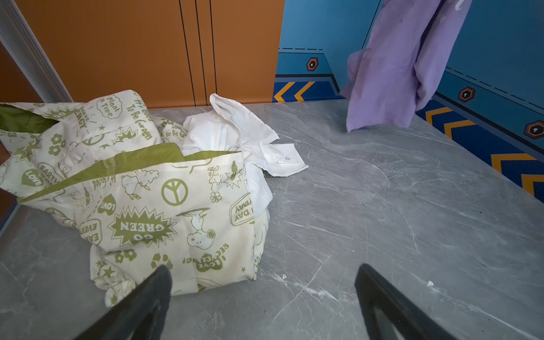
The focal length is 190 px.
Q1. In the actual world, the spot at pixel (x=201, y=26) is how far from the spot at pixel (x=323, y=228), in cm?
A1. The distance is about 56.0 cm.

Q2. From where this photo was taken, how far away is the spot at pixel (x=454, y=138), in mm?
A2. About 699 mm from the camera.

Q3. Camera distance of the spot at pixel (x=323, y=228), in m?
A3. 0.367 m from the camera.

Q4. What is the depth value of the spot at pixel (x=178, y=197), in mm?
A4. I'd estimate 230 mm.

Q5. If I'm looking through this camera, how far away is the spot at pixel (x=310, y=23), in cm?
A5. 58.2 cm.

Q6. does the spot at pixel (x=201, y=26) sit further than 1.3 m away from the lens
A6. No

